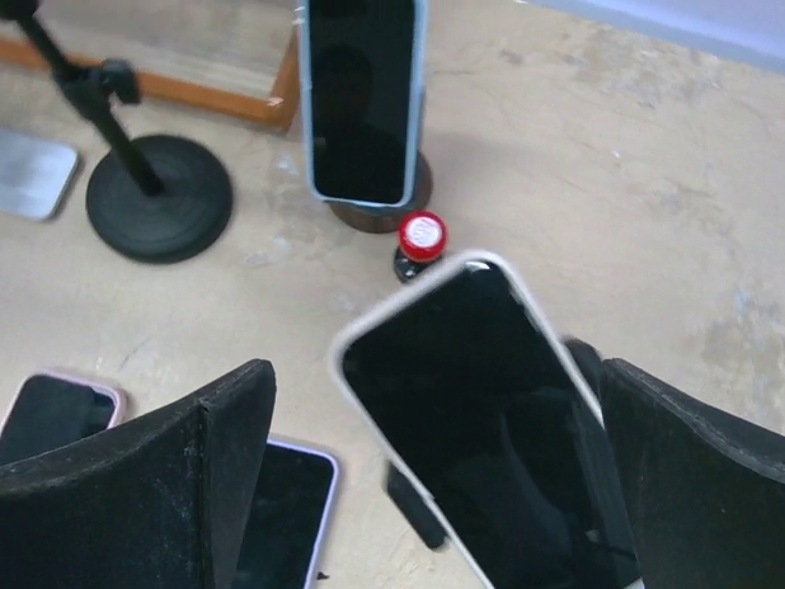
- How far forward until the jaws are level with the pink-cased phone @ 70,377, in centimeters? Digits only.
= 13.4
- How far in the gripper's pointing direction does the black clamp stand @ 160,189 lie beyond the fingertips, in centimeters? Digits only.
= 26.3
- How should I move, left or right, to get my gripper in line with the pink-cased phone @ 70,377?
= left
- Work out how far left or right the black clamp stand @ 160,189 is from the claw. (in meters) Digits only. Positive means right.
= -0.219
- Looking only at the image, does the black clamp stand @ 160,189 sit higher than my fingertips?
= yes
